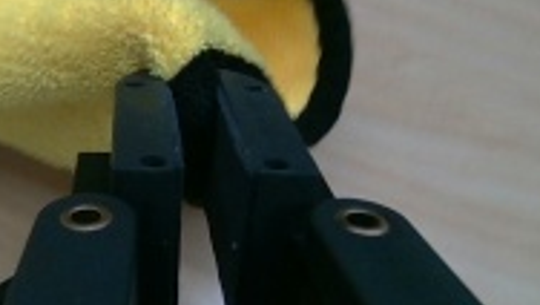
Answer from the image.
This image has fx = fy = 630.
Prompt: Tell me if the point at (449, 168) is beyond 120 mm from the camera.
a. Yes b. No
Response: a

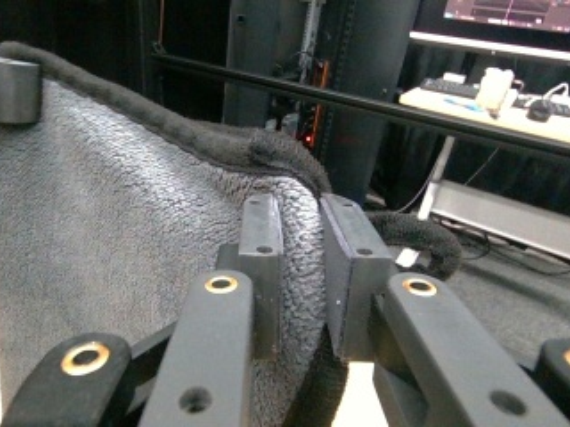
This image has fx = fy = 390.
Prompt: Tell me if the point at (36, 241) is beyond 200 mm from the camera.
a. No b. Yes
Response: a

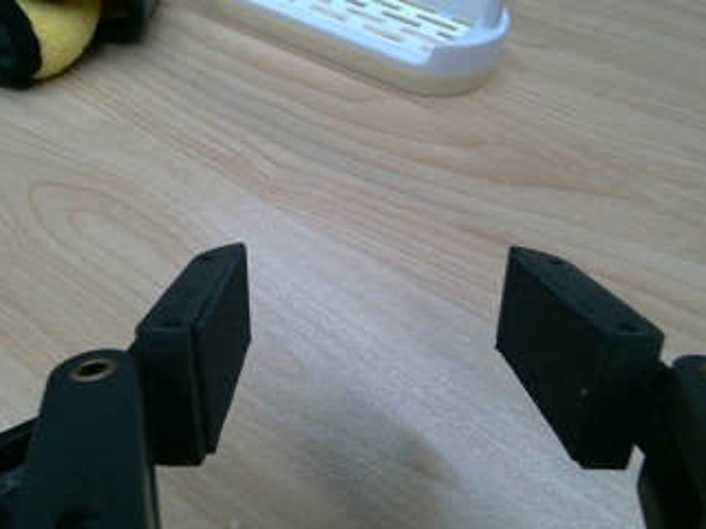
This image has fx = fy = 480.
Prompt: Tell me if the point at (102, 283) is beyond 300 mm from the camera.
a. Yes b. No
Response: b

